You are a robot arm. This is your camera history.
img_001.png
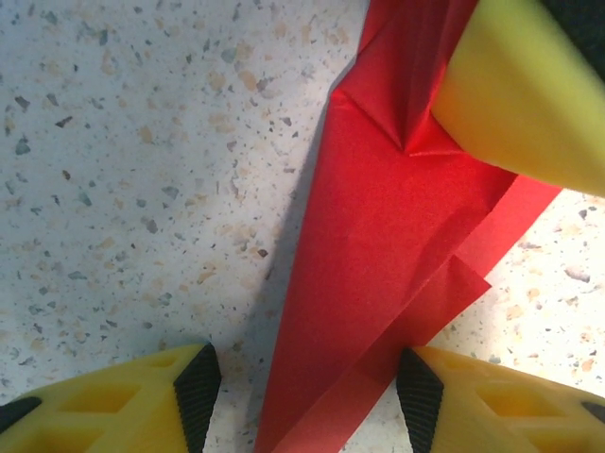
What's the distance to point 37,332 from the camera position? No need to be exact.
94 mm
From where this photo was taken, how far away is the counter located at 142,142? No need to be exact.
84 mm
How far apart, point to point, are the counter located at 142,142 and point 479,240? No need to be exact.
79 mm
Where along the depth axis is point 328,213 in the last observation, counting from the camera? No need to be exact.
78 mm
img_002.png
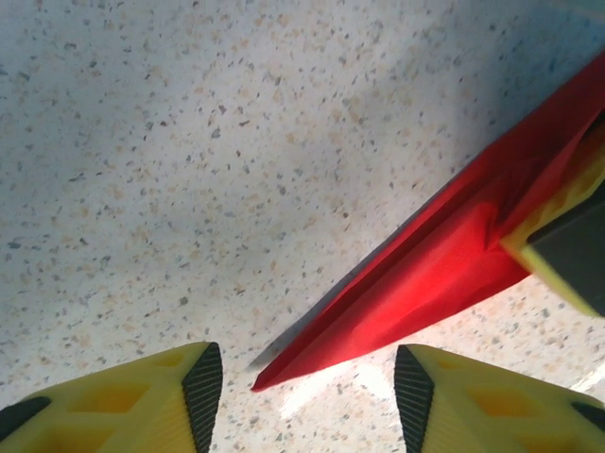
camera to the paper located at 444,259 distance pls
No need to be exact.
144 mm
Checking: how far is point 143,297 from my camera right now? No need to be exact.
156 mm
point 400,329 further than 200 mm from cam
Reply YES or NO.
NO
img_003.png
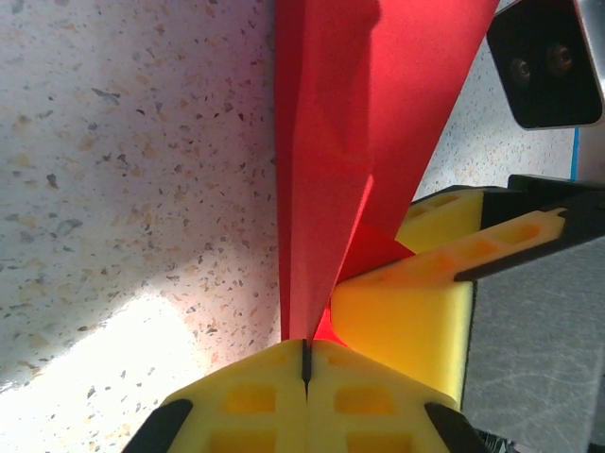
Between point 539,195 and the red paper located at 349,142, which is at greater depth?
Point 539,195
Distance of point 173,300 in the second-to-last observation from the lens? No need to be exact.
156 mm
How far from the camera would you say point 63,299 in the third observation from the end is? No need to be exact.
92 mm
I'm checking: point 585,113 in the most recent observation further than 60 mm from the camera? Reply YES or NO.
YES
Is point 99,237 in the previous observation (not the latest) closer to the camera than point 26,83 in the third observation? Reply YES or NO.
NO
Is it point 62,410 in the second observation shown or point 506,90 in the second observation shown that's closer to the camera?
Point 62,410 in the second observation shown
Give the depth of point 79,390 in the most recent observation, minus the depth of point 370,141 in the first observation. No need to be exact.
25 mm
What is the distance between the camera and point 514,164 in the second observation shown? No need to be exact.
145 mm
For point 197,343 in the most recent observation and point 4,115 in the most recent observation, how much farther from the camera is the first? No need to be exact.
43 mm
